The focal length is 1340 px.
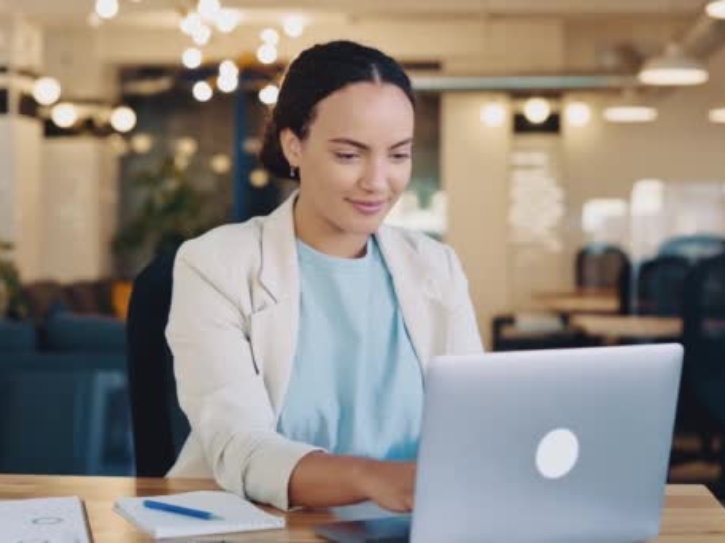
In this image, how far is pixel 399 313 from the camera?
86.2 inches

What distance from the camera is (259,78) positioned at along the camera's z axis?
14320 mm

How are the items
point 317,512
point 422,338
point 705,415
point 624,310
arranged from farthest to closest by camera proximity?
point 624,310
point 705,415
point 422,338
point 317,512

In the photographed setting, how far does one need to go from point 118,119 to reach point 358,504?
11158 mm

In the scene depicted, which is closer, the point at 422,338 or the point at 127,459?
the point at 422,338

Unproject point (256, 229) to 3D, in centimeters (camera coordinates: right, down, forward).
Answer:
(-17, -7, 221)

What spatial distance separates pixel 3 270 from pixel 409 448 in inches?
372

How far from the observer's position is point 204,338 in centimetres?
202

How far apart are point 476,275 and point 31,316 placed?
4505mm

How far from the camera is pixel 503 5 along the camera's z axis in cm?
1067

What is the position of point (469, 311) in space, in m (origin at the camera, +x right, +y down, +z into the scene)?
(0.18, 0.07, 2.26)

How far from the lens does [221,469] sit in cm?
189

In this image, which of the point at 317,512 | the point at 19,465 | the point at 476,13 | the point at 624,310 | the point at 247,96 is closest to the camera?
the point at 317,512

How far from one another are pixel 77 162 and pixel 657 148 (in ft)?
18.5

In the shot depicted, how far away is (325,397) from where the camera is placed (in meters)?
2.09

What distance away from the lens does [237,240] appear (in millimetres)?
2154

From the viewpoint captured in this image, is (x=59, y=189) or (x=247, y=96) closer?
(x=59, y=189)

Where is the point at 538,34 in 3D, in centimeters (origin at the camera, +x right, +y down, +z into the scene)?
(163, -221, 1250)

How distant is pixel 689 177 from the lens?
1237 centimetres

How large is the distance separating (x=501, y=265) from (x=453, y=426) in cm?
1154

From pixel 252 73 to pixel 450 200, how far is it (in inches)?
99.3

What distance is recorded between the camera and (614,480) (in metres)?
1.58
